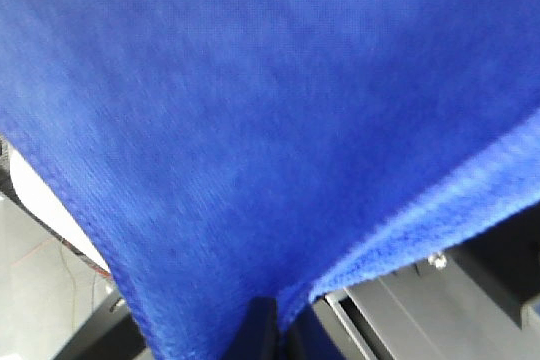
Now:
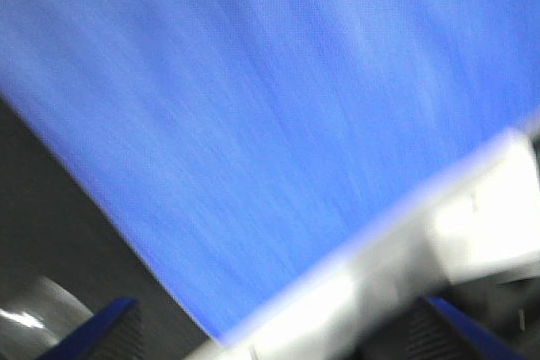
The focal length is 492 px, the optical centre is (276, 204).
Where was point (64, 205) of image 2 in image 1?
out of view
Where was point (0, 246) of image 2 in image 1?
out of view
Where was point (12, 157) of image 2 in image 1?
out of view
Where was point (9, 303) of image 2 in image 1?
out of view
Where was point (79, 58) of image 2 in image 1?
out of view
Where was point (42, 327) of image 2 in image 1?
out of view
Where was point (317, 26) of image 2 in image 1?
out of view
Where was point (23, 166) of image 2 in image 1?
out of view
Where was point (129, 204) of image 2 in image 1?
out of view
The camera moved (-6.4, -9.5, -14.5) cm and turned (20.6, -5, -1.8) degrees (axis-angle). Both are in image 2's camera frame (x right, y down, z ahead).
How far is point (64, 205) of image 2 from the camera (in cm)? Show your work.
Same point in image 1: out of view, so can't triangulate
Estimated depth ≈ 22.7 cm
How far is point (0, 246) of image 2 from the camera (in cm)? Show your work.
Same point in image 1: out of view, so can't triangulate
Estimated depth ≈ 22.5 cm
